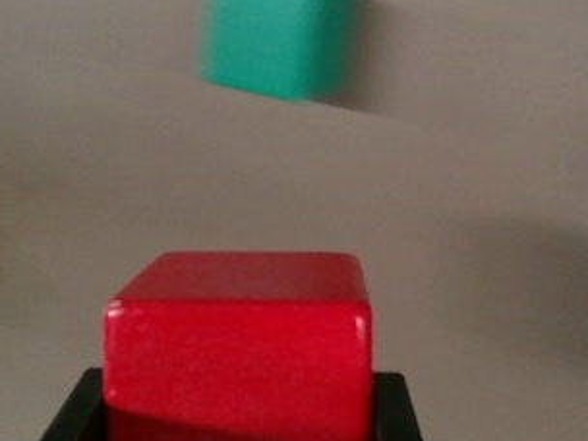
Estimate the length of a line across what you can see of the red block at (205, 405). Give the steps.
True size ≈ 4.9 cm
Opposite edges: (105, 405), (372, 405)
Size in the image = 372 - 105 = 267 px
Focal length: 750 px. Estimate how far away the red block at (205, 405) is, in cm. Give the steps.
Distance = focal length × true size / size in the image = 750 × 4.9 / 267 = 13.8 cm
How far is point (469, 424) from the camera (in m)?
0.366
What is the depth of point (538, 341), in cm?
34.6
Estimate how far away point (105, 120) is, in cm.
41.7
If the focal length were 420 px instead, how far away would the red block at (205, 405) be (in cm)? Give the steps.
Distance = focal length × true size / size in the image = 420 × 4.9 / 267 = 7.7 cm
